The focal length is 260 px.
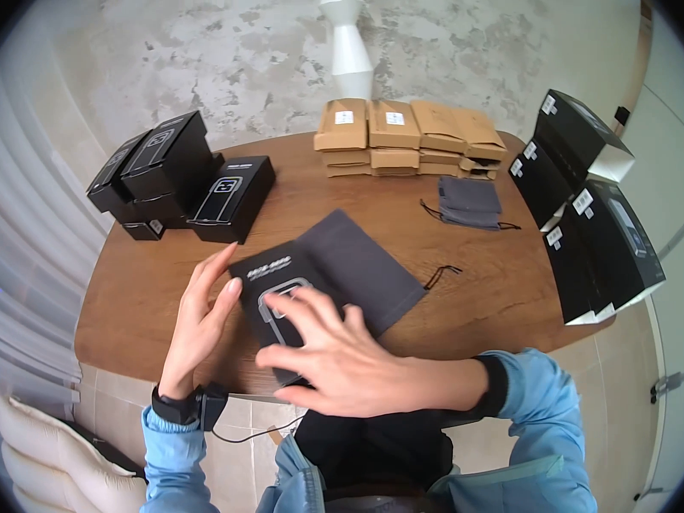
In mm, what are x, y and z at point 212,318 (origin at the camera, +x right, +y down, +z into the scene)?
(-129, 61, 234)

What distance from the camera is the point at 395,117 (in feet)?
1.427

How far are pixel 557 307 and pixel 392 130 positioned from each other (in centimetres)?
41.4

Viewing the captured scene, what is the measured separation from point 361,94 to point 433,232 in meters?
0.894

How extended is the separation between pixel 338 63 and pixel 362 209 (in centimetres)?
88.4

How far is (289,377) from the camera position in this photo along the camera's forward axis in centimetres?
21.5

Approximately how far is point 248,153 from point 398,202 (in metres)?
0.407

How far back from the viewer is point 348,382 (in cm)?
18.9

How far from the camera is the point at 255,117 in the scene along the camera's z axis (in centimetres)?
135.7

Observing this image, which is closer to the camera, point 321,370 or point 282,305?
point 321,370

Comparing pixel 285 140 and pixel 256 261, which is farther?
pixel 285 140

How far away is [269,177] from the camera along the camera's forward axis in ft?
1.633

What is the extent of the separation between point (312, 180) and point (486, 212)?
1.136ft

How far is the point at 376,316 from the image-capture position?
0.340 meters

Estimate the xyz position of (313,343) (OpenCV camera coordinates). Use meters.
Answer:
(-0.025, 0.074, 0.216)

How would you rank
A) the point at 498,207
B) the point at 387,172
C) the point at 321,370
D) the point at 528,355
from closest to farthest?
the point at 321,370
the point at 528,355
the point at 498,207
the point at 387,172

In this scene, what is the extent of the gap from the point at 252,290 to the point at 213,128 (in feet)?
5.023

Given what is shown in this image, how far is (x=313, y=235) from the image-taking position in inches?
16.81

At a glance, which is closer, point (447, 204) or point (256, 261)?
point (256, 261)

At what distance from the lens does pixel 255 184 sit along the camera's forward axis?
0.446 metres

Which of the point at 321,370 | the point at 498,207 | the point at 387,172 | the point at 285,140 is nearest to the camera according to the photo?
the point at 321,370

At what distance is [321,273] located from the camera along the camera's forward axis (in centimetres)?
32.8

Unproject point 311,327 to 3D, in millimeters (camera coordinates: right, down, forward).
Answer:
(-26, 60, 218)
